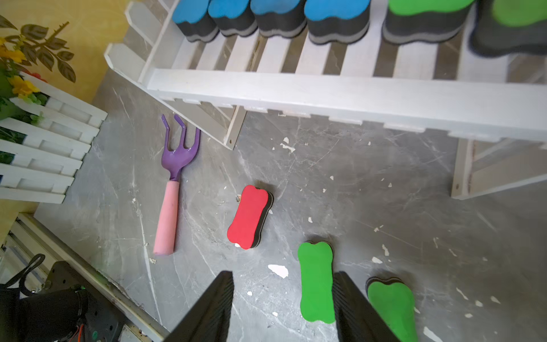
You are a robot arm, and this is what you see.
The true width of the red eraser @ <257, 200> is 37 millimeters.
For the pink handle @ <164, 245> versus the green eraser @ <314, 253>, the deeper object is the pink handle.
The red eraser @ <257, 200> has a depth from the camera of 244 millimeters.
